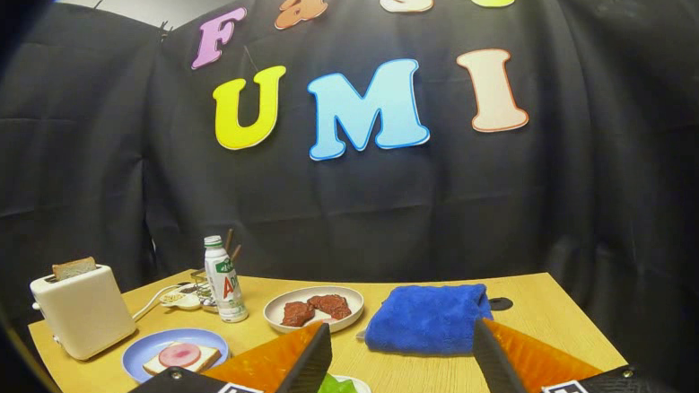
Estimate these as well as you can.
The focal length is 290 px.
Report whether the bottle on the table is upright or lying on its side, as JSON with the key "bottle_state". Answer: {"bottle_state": "upright"}
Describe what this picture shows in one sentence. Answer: A gripper reaches toward a table holding a white toaster with bread, a bottle, plates of food and a blue towel, in front of a black curtain with colourful letters.
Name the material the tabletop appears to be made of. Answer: Light-coloured wood
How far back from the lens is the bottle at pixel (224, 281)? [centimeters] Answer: 54.0 cm
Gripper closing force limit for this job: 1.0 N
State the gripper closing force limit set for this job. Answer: 1.0 N
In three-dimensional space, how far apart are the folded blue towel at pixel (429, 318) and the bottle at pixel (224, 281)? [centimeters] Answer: 40.4 cm
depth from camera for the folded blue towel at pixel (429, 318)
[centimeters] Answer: 38.0 cm
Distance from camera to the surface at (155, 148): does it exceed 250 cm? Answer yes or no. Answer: no
